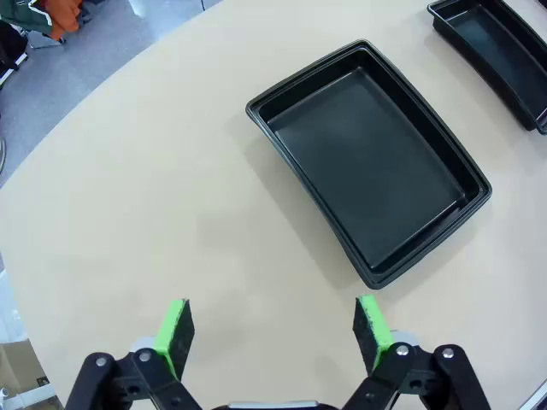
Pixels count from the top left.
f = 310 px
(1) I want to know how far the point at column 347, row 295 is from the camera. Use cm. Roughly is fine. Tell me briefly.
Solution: Approximately 25cm.
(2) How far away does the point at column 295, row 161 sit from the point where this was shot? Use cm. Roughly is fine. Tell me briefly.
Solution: Estimated at 27cm.
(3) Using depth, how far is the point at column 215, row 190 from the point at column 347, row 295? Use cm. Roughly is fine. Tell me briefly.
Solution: Around 15cm, point to point.
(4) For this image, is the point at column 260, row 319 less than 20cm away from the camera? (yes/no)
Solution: no
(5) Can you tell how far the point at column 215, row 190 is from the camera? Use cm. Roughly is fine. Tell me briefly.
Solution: Close to 28cm.
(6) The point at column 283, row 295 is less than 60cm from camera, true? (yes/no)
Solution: yes
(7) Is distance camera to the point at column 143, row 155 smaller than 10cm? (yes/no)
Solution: no
